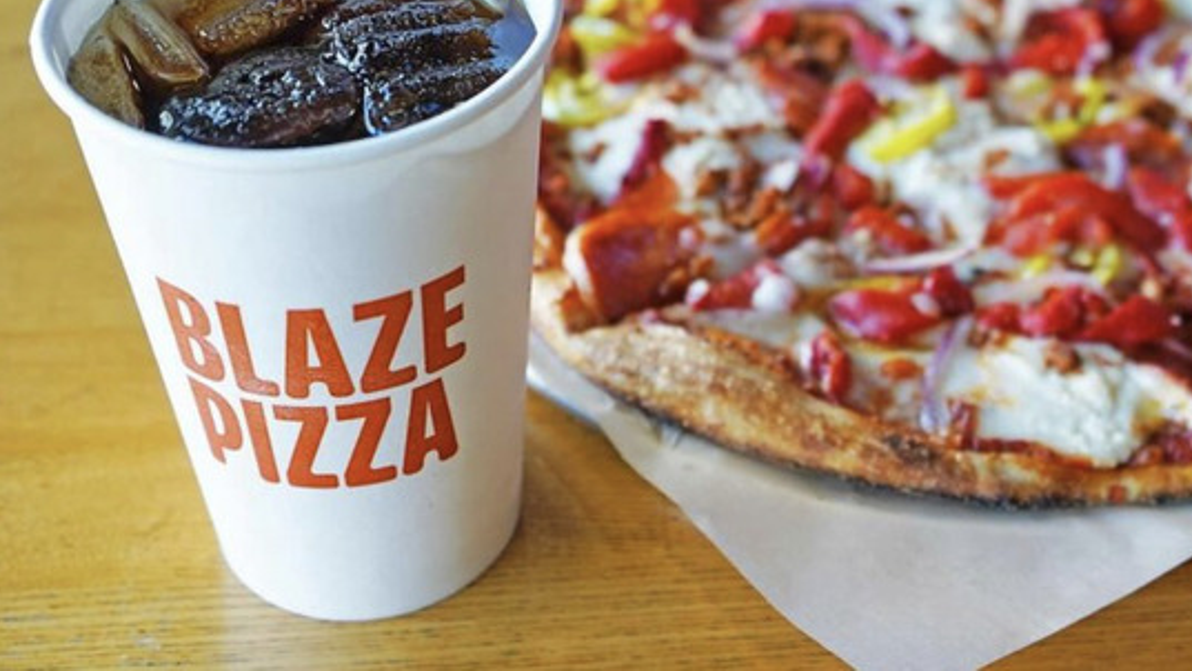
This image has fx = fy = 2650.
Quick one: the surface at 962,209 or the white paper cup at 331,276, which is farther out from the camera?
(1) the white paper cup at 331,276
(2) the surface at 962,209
(2) the surface at 962,209

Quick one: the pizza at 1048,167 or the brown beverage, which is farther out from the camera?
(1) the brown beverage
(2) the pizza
(2) the pizza

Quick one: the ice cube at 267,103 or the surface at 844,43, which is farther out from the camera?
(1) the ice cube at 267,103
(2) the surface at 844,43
(2) the surface at 844,43

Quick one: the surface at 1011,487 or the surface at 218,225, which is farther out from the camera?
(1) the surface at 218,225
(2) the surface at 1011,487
(2) the surface at 1011,487

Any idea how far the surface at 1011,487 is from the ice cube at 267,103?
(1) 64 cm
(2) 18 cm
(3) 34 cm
(2) 18 cm

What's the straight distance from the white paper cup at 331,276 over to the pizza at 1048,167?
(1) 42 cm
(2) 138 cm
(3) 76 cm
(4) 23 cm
(4) 23 cm

